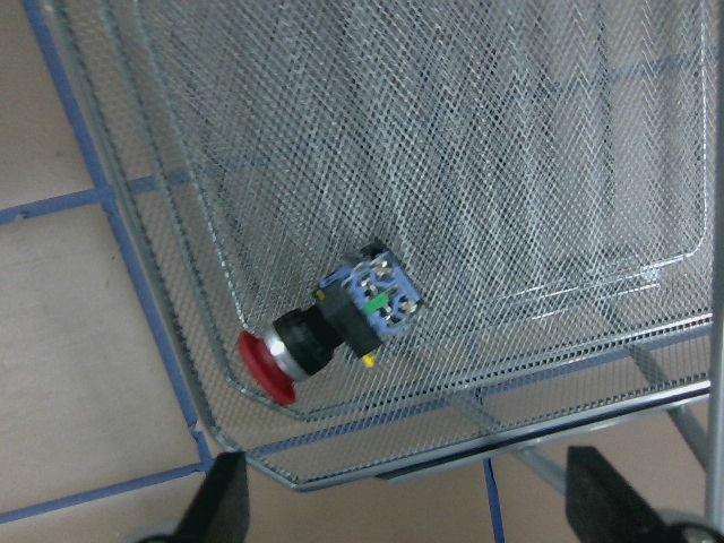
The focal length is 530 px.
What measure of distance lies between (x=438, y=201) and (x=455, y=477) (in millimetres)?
291

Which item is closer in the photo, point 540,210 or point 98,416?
point 540,210

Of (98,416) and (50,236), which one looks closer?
(50,236)

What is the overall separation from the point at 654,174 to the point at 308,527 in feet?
1.37

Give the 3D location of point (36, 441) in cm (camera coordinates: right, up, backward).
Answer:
(-27.0, -14.0, -43.1)

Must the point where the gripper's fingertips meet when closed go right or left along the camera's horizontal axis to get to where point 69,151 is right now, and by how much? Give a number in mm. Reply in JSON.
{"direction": "left", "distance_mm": 217}

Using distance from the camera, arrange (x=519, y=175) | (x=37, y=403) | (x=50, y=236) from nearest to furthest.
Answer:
1. (x=519, y=175)
2. (x=50, y=236)
3. (x=37, y=403)

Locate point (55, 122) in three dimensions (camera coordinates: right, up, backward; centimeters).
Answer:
(-21.1, 10.2, -35.8)

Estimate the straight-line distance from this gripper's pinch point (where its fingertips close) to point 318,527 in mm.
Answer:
387

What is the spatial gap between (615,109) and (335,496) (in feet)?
1.29

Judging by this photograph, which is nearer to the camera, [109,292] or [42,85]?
[42,85]

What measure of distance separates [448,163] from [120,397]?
0.32 metres

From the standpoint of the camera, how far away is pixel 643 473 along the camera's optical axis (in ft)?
1.73

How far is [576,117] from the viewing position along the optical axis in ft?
1.10

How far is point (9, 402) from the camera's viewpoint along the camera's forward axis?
1.369 feet

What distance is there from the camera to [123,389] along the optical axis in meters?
0.43

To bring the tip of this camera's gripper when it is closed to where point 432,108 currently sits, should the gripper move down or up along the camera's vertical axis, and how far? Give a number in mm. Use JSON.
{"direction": "up", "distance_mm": 159}

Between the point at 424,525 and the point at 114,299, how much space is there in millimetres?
355

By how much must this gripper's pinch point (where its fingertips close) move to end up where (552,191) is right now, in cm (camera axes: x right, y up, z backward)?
(11.2, 11.0, -18.7)

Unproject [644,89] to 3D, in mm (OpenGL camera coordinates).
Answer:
(179, 116, -334)

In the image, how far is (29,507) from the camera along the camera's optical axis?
0.45 meters

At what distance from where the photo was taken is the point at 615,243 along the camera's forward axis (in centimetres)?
35.7

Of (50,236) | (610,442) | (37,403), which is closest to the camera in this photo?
(50,236)

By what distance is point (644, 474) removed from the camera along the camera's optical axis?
0.53m

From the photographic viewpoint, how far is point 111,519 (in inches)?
18.25

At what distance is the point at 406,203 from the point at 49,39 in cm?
25.7

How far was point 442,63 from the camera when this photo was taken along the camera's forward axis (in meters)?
0.32
